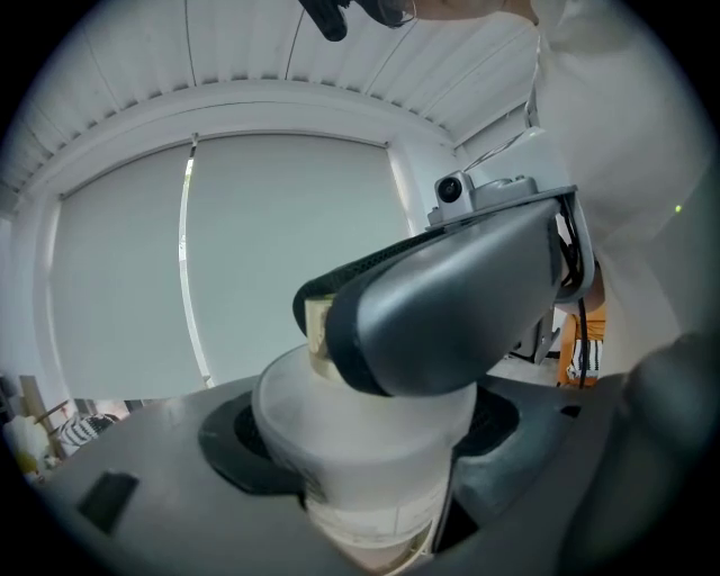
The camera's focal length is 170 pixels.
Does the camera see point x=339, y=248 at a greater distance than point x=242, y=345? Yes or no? yes
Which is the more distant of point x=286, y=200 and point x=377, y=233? point x=377, y=233
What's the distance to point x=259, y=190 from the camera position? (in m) 1.022 meters
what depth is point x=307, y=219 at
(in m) 1.167 meters
